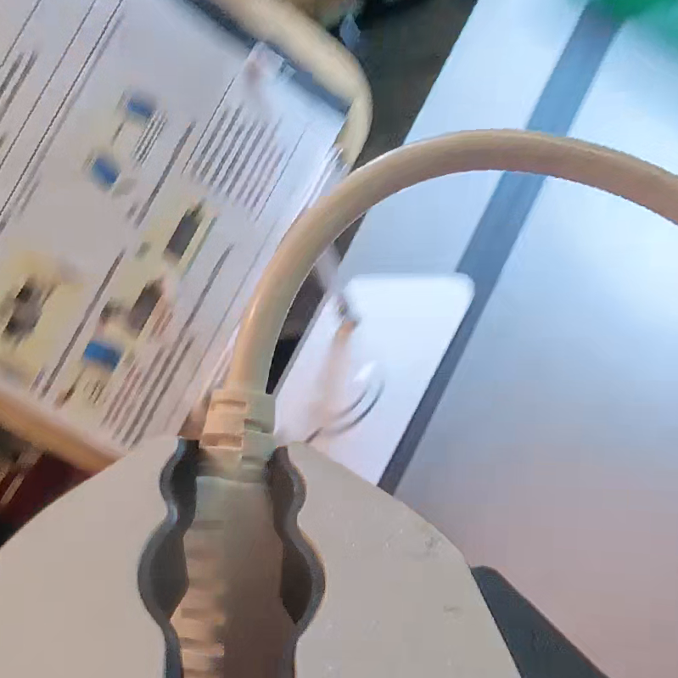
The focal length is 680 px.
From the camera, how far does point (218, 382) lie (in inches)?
17.98

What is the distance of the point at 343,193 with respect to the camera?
150 mm

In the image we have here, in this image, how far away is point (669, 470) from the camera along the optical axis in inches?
16.81

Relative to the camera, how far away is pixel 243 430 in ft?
0.440

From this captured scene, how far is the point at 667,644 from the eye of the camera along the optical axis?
0.368 m
